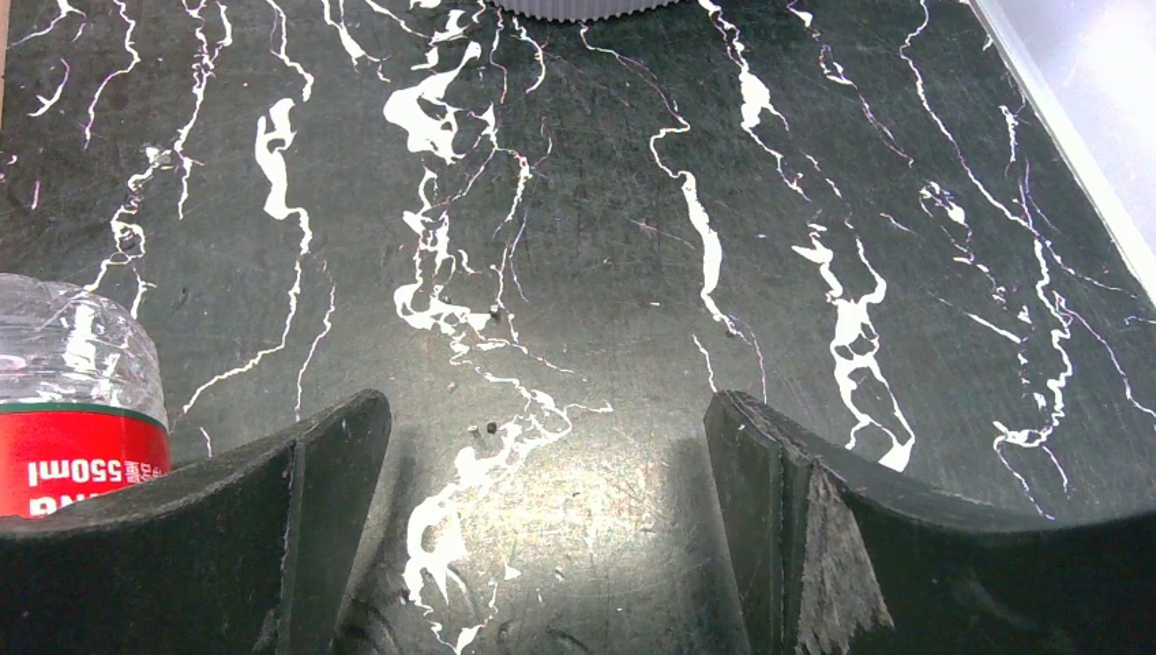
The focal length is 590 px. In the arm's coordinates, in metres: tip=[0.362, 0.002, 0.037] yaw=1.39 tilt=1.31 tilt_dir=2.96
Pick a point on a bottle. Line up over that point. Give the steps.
Bottle: pixel (82, 399)
Spot straight below the gripper: (548, 430)
Error right in the picture ≈ -0.098 m
Error up in the picture ≈ -0.007 m (measured parallel to the ground, though from here the point appears above the landing spot)
Picture right, in the arm's axes = (cos(yaw), sin(yaw)) = (cos(1.39), sin(1.39)) = (0.180, 0.984)
Picture up, in the arm's axes = (-sin(yaw), cos(yaw)) = (-0.984, 0.180)
Move = error right · picture right + error up · picture up = -0.098 · (0.180, 0.984) + (-0.007) · (-0.984, 0.180) = (-0.011, -0.098) m
Target = tip + move = (0.362, 0.002) + (-0.011, -0.098) = (0.351, -0.096) m
Length of the move = √((-0.011)² + (-0.098)²) = 0.099 m
Lined up before the move (within 0.02 m)? 0.099 ≥ 0.02, so no
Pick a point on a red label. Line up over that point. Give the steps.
Red label: pixel (82, 450)
Spot straight below the gripper: (548, 430)
Error right in the picture ≈ -0.095 m
Error up in the picture ≈ -0.018 m
Picture right, in the arm's axes = (cos(yaw), sin(yaw)) = (cos(1.39), sin(1.39)) = (0.180, 0.984)
Picture up, in the arm's axes = (-sin(yaw), cos(yaw)) = (-0.984, 0.180)
Move = error right · picture right + error up · picture up = -0.095 · (0.180, 0.984) + (-0.018) · (-0.984, 0.180) = (0.001, -0.097) m
Target = tip + move = (0.362, 0.002) + (0.001, -0.097) = (0.363, -0.095) m
Length of the move = √(0.001² + (-0.097)²) = 0.097 m
Lined up before the move (within 0.02 m)? 0.097 ≥ 0.02, so no
